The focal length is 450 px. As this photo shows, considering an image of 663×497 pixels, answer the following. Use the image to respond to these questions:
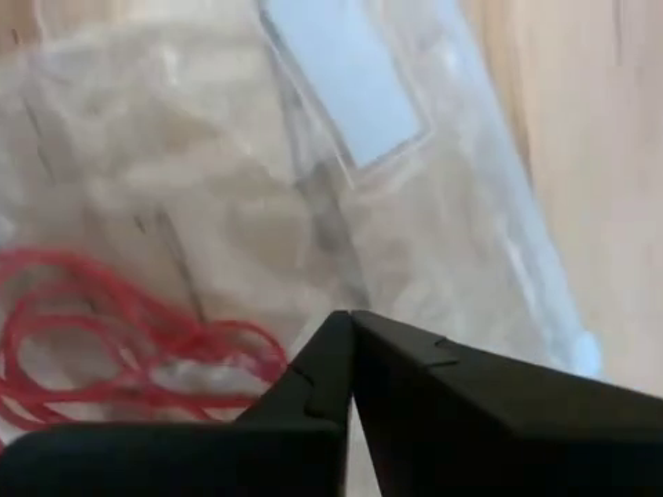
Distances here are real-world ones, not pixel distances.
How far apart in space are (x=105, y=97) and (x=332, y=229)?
0.207ft

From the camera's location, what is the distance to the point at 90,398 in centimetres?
10.8

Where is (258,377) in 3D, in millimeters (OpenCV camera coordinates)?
(-20, 35, 120)

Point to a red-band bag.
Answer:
(337, 283)

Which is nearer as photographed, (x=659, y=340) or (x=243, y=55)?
(x=243, y=55)

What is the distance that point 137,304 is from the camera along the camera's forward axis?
10.8 cm

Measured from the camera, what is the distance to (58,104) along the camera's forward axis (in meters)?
0.097

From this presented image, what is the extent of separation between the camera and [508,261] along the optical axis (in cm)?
13.7

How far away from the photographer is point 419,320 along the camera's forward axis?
13.1 centimetres

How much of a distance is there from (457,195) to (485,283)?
2.8 cm

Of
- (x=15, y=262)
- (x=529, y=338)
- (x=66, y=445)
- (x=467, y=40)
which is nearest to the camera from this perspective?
(x=66, y=445)

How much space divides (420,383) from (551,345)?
0.103 m

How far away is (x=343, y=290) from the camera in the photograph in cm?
12.3

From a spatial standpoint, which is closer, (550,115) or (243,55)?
(243,55)

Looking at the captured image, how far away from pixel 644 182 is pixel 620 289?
35 millimetres

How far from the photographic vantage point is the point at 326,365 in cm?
6.9

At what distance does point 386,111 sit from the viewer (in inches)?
4.69

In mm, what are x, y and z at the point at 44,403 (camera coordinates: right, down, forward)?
(-70, 38, 105)
